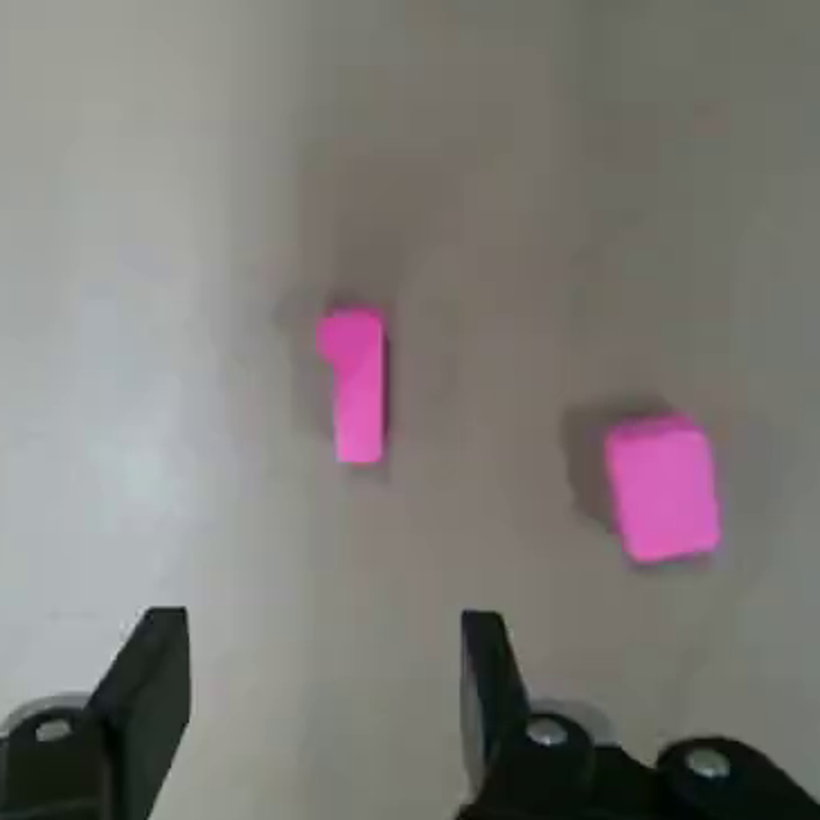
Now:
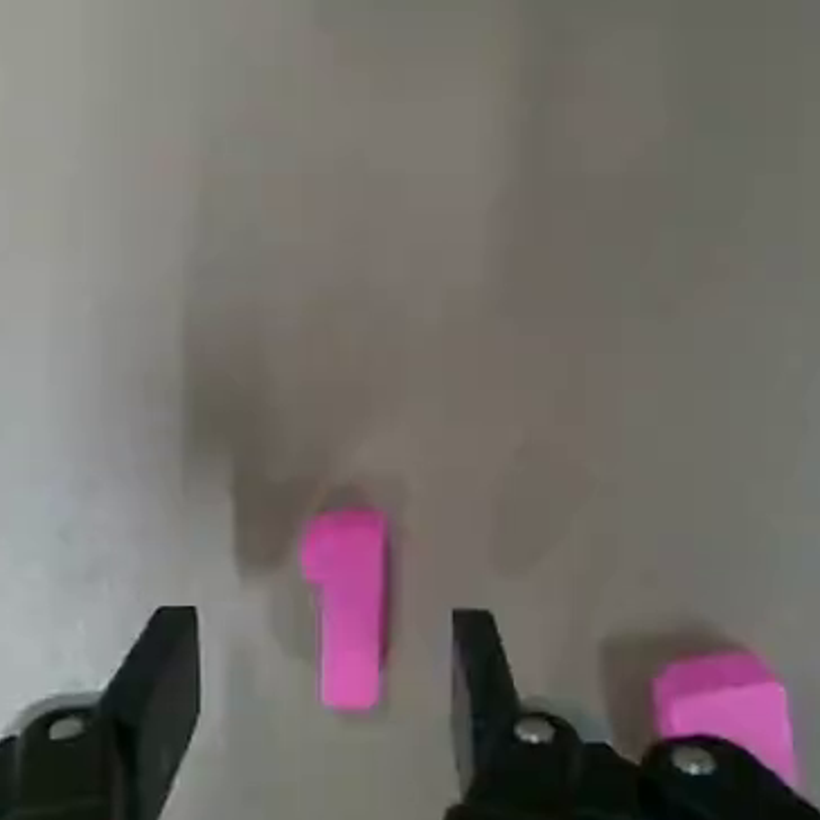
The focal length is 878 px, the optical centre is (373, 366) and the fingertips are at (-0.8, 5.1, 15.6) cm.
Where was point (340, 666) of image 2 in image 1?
[350, 427]
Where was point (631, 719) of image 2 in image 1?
[588, 476]
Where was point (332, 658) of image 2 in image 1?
[343, 421]
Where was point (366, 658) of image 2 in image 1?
[372, 422]
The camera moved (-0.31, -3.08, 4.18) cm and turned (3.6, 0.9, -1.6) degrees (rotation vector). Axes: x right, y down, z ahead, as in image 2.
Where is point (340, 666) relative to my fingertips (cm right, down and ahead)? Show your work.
Same point in image 1: (350, 427)
Lens distortion: small
Without the rotation = (350, 427) rotated by (-3.6, -0.9, 1.6) degrees = (334, 482)
Shift in y = 482 − 666 = -184 px
Pixels from centre = 482 − 366 = 116 px
Depth = (focal length × move down − pixels from centre × move ahead) ÷ shift = (878 × (-3.08) − 116 × 4.18) ÷ (-184) = (-2704.24 − 484.88) ÷ (-184) = -3189.12 ÷ (-184) = 17.3 cm
Right of the camera = (x − centre x) × depth ÷ focal length = (340 − 373) × 17.3 ÷ 878 = -0.7 cm
Down from the camera = (y − centre y) × depth ÷ focal length = (666 − 366) × 17.3 ÷ 878 = 5.9 cm
Offset = (right, down, depth) − fingertips = (-0.7, 5.9, 17.3) − (-0.8, 5.1, 15.6) = (0.1, 0.8, 1.7) cm
Would closing now pinch that exact spot? no
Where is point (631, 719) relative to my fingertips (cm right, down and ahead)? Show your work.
Same point in image 1: (588, 476)
Lens distortion: small
Without the rotation = (588, 476) rotated by (-3.6, -0.9, 1.6) degrees = (572, 538)
Shift in y = 538 − 719 = -181 px
Pixels from centre = 538 − 366 = 172 px
Depth = (focal length × move down − pixels from centre × move ahead) ÷ shift = (878 × (-3.08) − 172 × 4.18) ÷ (-181) = (-2704.24 − 718.96) ÷ (-181) = -3423.2 ÷ (-181) = 18.9 cm
Right of the camera = (x − centre x) × depth ÷ focal length = (631 − 373) × 18.9 ÷ 878 = 5.6 cm
Down from the camera = (y − centre y) × depth ÷ focal length = (719 − 366) × 18.9 ÷ 878 = 7.6 cm
Offset = (right, down, depth) − fingertips = (5.6, 7.6, 18.9) − (-0.8, 5.1, 15.6) = (6.4, 2.5, 3.3) cm
Would closing now pinch that exact spot? no
